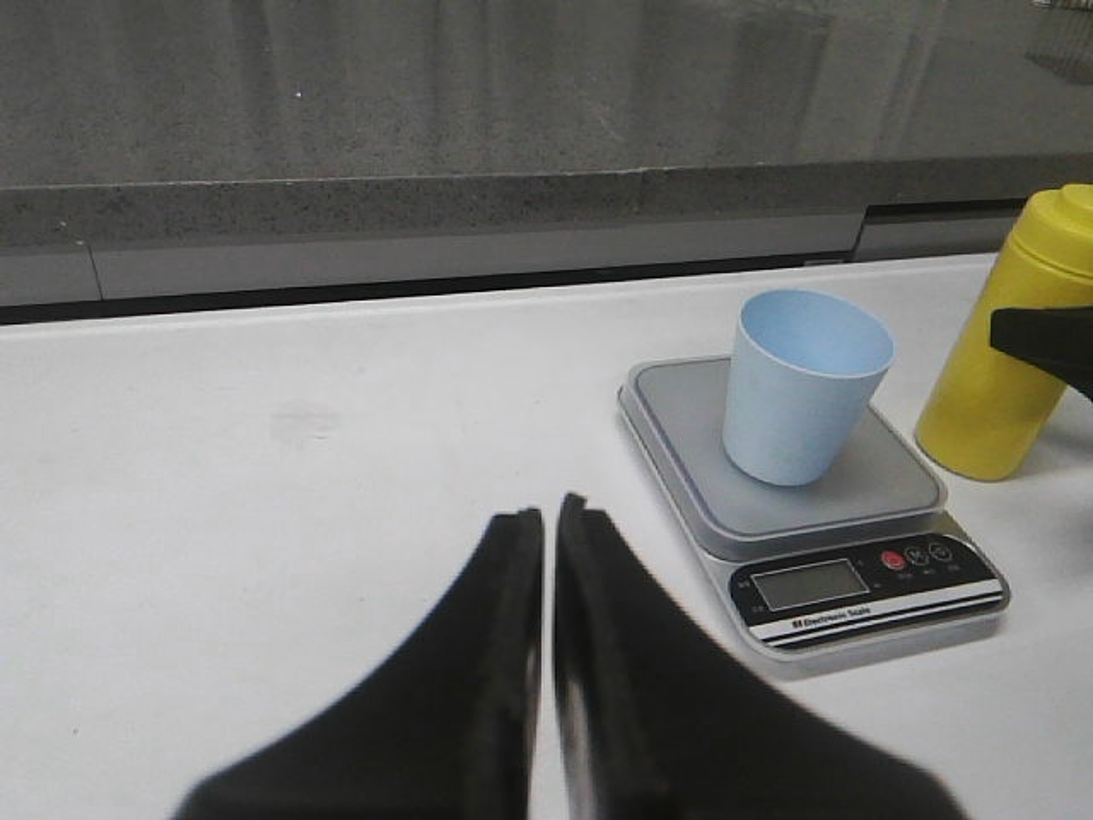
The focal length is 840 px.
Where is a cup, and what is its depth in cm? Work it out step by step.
Location: (783, 417)
Edges: (741, 468), (838, 297)
Size in the image = √((838 - 741)² + (468 - 297)²) = 197 px
True size ≈ 10.1 cm
Depth = focal length × true size / size in the image = 840 × 10.1 / 197 = 43.1 cm
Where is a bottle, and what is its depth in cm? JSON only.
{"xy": [987, 409], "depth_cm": 49.1}
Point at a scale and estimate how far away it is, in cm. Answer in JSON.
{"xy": [851, 559], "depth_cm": 42.3}
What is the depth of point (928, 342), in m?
0.637
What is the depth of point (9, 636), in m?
0.372
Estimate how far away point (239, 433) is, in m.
0.491
